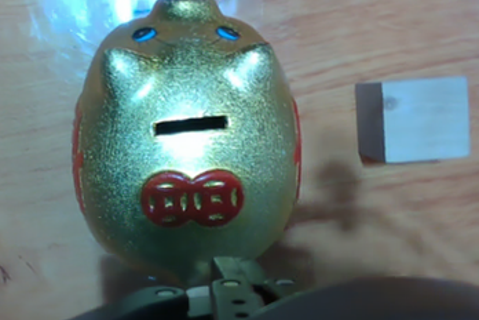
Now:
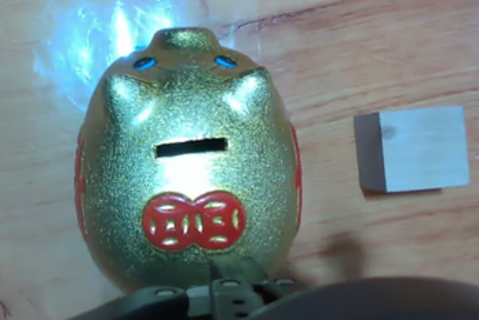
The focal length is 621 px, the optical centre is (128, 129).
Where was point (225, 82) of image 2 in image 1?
[226, 57]
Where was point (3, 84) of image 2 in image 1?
out of view
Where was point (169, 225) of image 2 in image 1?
[168, 203]
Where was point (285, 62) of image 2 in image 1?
[288, 27]
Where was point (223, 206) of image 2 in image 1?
[222, 184]
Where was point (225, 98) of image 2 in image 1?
[226, 74]
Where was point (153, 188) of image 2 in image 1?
[152, 166]
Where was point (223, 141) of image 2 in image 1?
[224, 119]
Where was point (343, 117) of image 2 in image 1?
[344, 84]
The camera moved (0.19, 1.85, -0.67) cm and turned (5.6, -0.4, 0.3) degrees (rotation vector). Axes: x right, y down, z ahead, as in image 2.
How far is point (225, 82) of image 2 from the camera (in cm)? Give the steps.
Match in image 1: (226, 57)
Lens distortion: small
Without the rotation = (226, 57) rotated by (-5.6, 0.4, -0.3) degrees = (230, 117)
Disparity in y = 117 - 82 = 35 px
Pixels from centre = 117 - 129 = -12 px
Depth = (focal length * move down - pixels from centre * move ahead) / disparity = (621 * 1.85 - (-12) * (-0.67)) / 35 = (1148.85 - 8.04) / 35 = 1140.81 / 35 = 32.6 cm
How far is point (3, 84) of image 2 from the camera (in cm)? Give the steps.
Match in image 1: out of view, so can't triangulate
Depth ~ 43.1 cm
